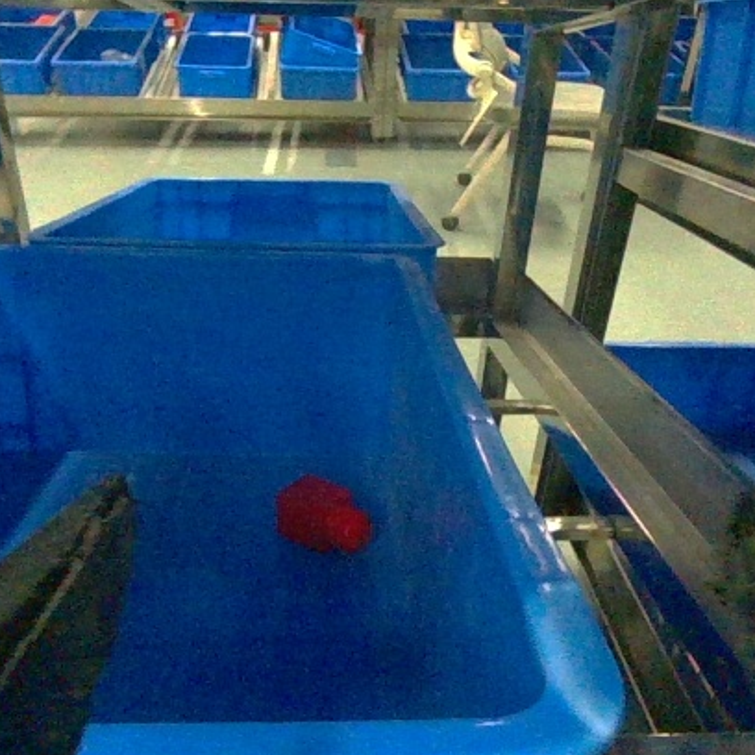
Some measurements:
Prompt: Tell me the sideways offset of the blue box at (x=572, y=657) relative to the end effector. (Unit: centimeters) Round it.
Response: 4 to the right

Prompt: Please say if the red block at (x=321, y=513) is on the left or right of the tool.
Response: left

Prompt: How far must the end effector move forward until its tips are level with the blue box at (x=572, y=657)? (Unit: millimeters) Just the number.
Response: 30

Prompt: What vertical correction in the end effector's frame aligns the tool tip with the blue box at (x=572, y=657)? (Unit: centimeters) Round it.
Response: 7 down

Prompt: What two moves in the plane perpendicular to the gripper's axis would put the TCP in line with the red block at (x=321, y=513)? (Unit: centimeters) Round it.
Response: 4 to the left / 26 down

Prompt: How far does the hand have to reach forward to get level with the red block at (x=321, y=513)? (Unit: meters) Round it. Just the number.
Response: 0.27

